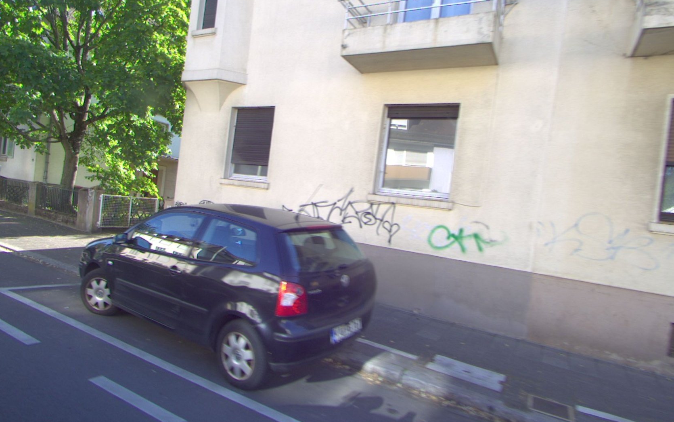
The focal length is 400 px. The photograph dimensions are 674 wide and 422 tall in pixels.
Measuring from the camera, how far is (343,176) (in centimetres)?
728

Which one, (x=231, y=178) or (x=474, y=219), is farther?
(x=231, y=178)

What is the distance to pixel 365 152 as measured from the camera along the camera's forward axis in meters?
7.08

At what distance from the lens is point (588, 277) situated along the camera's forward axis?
5.50 meters

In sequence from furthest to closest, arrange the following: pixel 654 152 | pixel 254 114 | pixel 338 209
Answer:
1. pixel 254 114
2. pixel 338 209
3. pixel 654 152

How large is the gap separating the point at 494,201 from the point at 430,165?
5.05 meters

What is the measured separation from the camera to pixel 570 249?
18.4 ft

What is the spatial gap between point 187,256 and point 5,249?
20.1 feet

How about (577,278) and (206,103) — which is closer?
(577,278)

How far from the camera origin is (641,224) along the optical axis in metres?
5.25

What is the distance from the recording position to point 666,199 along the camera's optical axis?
5389mm

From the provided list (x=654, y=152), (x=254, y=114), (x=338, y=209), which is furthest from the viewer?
(x=254, y=114)

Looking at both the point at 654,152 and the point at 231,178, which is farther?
the point at 231,178

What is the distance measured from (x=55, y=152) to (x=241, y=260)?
17.0 m

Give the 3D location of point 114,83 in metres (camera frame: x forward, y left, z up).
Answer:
(8.49, 4.84, 2.66)

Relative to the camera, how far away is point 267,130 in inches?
326

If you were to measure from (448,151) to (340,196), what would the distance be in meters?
5.29

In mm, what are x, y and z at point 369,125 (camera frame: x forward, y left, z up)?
(7062, -556, 1444)

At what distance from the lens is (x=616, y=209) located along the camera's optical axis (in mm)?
5389

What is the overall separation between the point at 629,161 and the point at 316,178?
15.6 feet

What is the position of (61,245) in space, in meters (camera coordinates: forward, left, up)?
(8.82, 6.26, -0.77)

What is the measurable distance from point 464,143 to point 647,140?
2247mm

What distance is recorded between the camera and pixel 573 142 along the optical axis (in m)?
5.64
